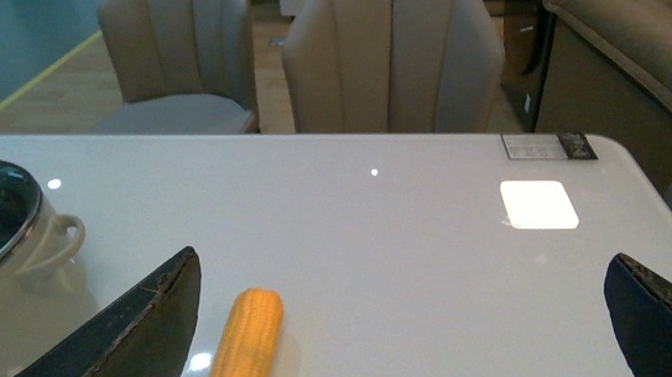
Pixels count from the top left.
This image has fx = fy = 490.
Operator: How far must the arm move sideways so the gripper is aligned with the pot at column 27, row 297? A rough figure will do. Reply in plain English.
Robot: 29 centimeters to the left, more or less.
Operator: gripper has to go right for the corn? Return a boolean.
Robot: False
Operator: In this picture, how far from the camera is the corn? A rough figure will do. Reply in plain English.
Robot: Depth: 42 centimeters.
